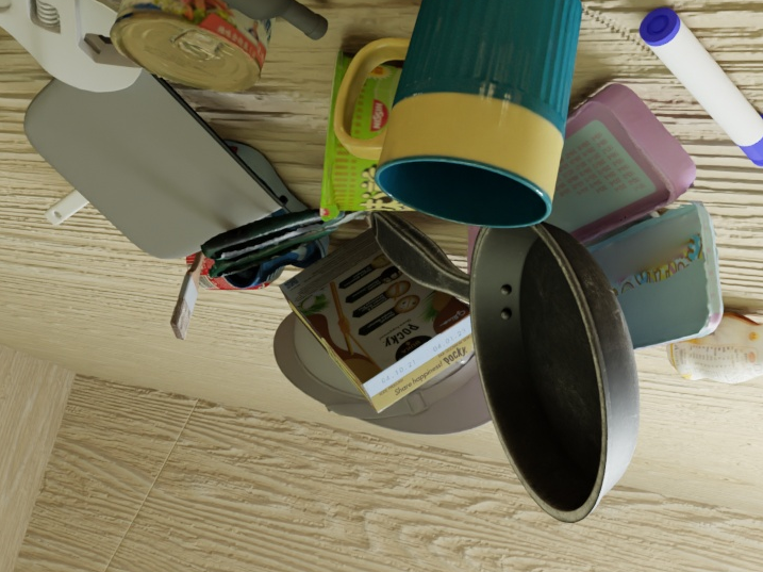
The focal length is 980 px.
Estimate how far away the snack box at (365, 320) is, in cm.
81.9
